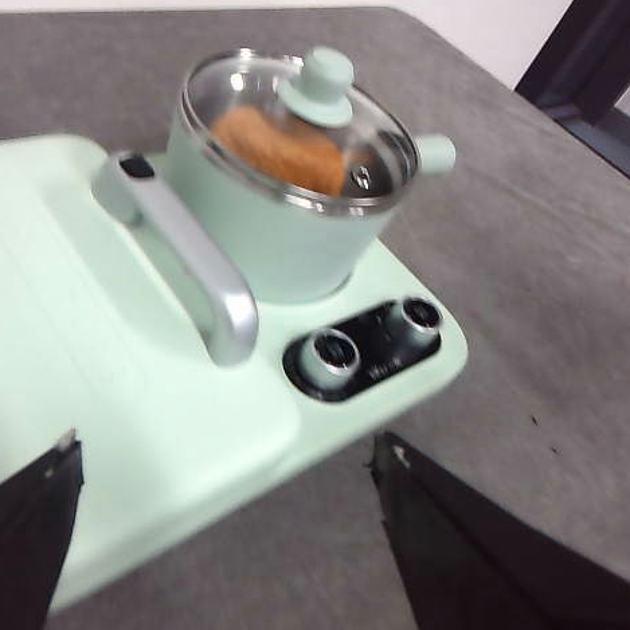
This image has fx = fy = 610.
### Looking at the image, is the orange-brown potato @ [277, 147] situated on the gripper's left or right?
right

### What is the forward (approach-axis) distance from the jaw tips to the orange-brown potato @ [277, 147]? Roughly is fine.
~28 centimetres

